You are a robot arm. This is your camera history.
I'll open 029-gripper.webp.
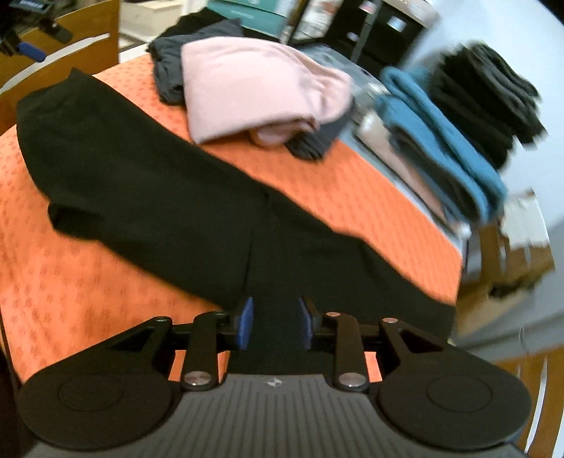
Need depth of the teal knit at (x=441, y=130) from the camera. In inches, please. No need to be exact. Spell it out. Fourteen inches.
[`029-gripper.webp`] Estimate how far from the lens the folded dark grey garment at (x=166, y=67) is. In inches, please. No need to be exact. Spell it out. Thirteen inches.
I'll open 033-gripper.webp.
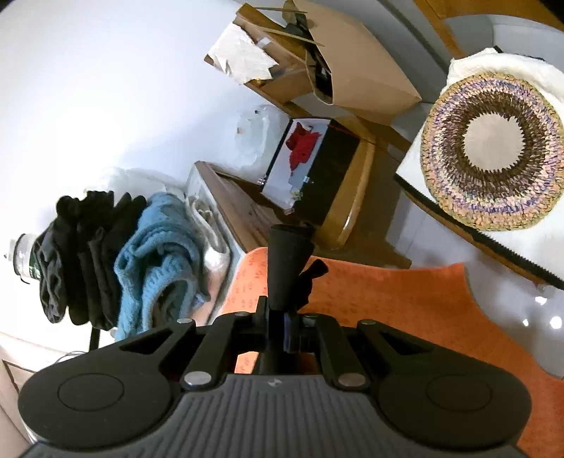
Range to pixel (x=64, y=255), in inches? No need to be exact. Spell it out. Thirteen inches.
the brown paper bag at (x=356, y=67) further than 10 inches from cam Yes.
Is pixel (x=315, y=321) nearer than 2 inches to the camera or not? No.
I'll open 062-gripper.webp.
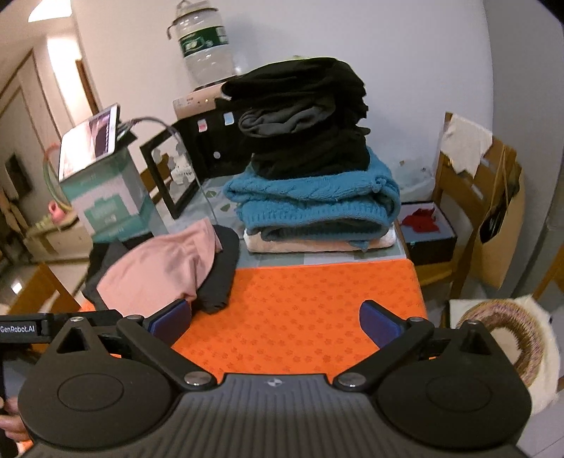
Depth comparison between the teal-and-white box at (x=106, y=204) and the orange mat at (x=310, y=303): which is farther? The teal-and-white box.
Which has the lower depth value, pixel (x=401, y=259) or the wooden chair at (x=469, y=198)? Pixel (x=401, y=259).
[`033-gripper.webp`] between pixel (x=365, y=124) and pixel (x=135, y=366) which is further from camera Pixel (x=365, y=124).
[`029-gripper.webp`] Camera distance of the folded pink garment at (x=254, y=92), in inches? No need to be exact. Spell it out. Twelve inches.
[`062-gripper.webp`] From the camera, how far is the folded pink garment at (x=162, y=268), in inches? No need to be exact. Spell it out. Eighteen inches.
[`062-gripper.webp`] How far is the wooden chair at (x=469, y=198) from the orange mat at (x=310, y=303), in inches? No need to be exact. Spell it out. Thirty-one inches.
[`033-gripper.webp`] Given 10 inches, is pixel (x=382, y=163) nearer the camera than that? No.
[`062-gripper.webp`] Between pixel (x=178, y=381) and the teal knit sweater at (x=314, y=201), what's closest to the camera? Pixel (x=178, y=381).
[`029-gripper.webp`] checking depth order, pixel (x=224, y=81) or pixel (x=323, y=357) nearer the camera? Pixel (x=323, y=357).
